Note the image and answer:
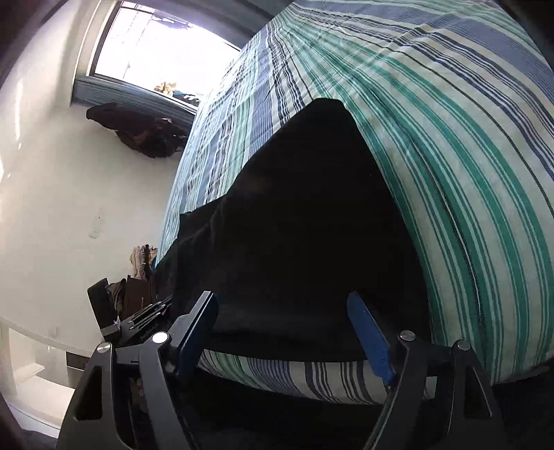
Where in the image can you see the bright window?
(155, 45)

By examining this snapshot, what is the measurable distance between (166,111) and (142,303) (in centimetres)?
208.0

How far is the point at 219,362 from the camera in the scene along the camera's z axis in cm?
21.5

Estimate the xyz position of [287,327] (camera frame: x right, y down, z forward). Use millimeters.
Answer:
(5, 61, 136)

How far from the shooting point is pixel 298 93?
0.842ft

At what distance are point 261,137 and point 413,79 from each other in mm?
226

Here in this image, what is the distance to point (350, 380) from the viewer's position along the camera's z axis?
115 mm

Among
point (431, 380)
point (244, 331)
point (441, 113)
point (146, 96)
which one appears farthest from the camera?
point (146, 96)

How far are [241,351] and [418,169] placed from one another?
0.624ft

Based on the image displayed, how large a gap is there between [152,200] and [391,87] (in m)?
2.24

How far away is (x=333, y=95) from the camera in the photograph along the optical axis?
194mm

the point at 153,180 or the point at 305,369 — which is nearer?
the point at 305,369

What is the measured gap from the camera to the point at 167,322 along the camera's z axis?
26.7 centimetres

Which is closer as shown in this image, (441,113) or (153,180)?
(441,113)

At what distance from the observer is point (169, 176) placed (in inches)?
81.91

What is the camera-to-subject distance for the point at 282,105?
0.28 m

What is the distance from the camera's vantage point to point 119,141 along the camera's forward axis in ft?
5.51

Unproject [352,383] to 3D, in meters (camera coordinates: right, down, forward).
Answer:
(0.049, 0.098, 0.113)
